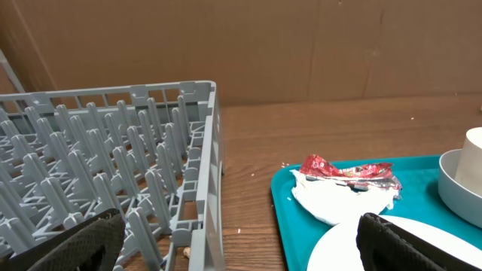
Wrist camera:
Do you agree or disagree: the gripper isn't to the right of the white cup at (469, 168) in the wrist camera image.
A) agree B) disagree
A
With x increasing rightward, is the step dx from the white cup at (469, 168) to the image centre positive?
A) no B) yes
A
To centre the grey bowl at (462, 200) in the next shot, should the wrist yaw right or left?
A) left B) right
B
